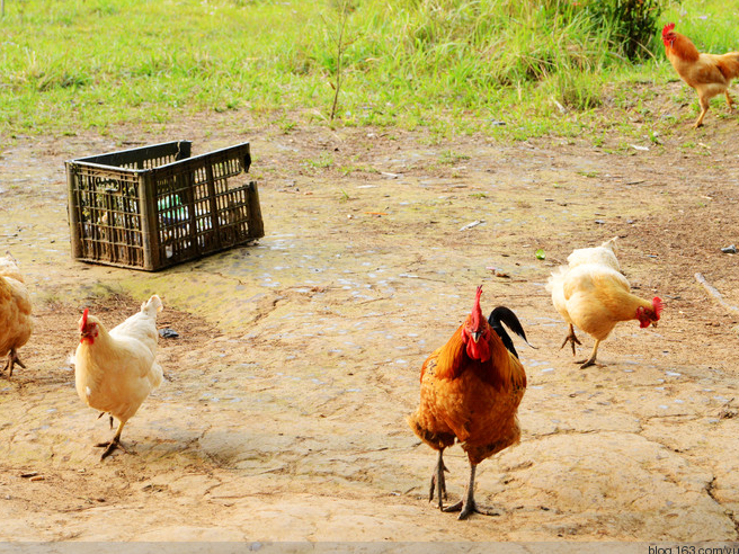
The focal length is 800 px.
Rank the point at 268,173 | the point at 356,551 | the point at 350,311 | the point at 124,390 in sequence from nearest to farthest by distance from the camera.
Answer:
the point at 356,551
the point at 124,390
the point at 350,311
the point at 268,173

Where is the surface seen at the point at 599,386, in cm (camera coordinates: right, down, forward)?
(137, 66, 472)

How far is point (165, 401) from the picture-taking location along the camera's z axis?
4.59m

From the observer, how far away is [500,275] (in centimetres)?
640

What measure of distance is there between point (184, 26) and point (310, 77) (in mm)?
4313

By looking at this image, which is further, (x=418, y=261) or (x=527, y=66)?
(x=527, y=66)

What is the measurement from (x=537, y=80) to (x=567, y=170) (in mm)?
3261

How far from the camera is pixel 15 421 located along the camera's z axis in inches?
168

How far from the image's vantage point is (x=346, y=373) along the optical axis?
191 inches

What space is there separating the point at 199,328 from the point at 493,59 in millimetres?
8407

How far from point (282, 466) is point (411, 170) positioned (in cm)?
611

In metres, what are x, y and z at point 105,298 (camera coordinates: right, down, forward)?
(-1.98, 0.16, 6.03)

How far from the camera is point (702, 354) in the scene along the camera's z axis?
516 cm

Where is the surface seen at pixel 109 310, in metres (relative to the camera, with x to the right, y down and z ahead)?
(-1.90, 0.24, 5.87)

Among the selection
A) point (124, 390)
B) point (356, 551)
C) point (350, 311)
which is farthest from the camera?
point (350, 311)

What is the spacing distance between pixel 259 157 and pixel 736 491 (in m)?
7.39

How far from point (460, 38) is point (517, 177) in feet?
15.3

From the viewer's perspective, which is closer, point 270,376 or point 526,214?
point 270,376

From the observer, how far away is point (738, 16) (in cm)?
1486

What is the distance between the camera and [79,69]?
12.5 m

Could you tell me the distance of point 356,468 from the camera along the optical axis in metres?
3.82

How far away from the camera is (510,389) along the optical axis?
3.44 metres

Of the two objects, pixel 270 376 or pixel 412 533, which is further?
pixel 270 376
